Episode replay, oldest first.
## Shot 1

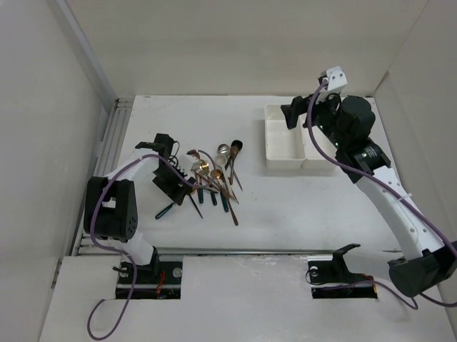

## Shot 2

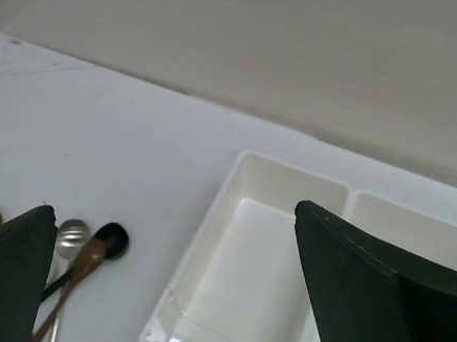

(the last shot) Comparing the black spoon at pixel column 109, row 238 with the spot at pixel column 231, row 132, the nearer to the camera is the black spoon at pixel column 109, row 238.
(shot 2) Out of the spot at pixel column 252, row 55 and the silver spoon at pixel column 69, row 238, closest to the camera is the silver spoon at pixel column 69, row 238.
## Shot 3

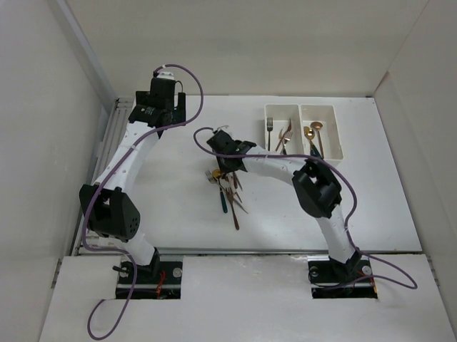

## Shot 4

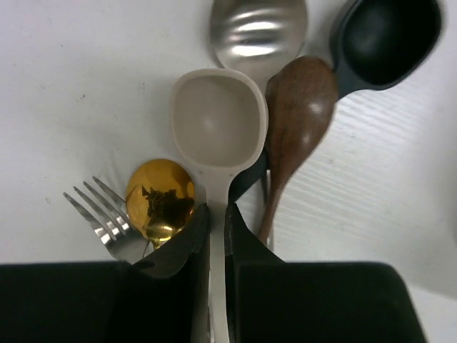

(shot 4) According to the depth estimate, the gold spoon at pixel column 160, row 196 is 16.5 cm from the camera.
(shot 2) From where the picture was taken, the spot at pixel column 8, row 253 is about 10.5 cm away.
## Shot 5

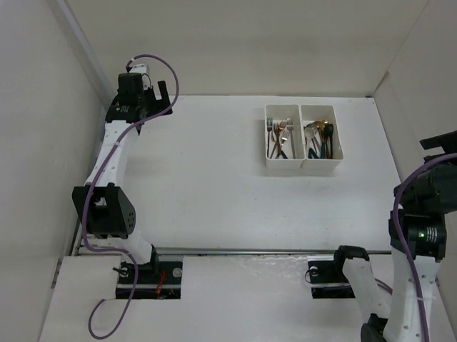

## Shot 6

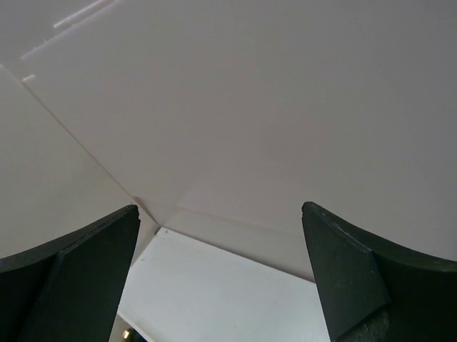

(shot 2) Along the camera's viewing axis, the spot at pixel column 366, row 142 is 64.0 cm out.
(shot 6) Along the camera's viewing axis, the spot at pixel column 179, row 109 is 39.3 cm out.
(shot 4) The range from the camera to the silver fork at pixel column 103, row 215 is 17.1 cm.
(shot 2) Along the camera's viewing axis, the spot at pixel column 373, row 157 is 65.6 cm out.
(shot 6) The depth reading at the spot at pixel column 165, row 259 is 75.3 cm.
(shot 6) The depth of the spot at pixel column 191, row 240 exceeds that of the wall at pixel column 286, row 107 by 46.6 cm.
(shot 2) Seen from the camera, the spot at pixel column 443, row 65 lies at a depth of 50.2 cm.
